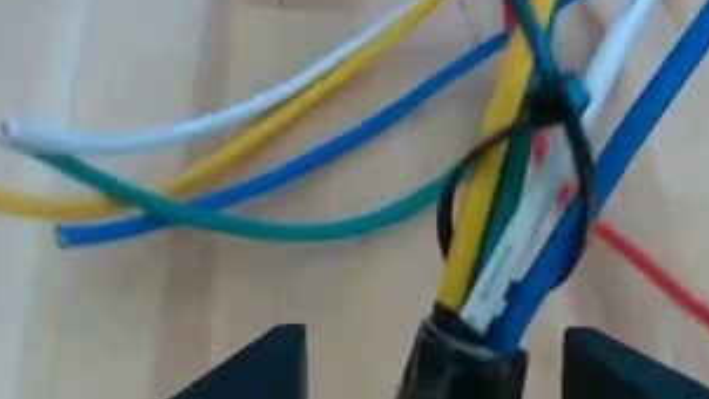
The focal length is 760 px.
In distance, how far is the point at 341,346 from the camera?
18.7cm

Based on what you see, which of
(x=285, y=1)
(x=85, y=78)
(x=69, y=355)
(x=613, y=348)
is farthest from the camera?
(x=285, y=1)

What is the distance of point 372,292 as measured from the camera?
197 millimetres

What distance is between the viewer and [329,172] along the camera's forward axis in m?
0.22

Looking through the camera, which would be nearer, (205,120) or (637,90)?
(205,120)

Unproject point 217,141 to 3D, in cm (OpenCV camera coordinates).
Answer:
(-3.9, -1.6, 21.7)

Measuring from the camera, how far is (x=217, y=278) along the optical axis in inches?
7.62

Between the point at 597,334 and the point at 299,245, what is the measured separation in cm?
11.4

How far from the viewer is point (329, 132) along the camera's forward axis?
0.734ft

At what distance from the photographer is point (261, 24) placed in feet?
0.80

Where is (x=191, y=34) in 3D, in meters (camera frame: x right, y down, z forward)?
(-0.050, -0.051, 0.238)

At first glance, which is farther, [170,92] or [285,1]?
[285,1]

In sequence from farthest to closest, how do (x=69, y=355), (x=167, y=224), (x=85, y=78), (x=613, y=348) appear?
(x=85, y=78) > (x=167, y=224) > (x=69, y=355) > (x=613, y=348)

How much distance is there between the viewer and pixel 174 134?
0.702 ft

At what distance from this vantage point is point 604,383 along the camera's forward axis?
87 mm

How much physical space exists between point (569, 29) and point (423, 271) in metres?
0.11

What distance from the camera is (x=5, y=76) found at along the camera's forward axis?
8.68 inches

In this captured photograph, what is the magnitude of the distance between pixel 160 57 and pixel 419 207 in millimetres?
91

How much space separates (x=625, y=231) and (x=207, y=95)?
0.13 metres

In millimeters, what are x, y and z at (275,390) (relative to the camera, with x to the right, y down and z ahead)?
(-8, 21, 81)

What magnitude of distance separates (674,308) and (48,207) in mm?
169

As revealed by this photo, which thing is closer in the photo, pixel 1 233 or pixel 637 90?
pixel 1 233

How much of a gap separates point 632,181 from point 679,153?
0.02 m
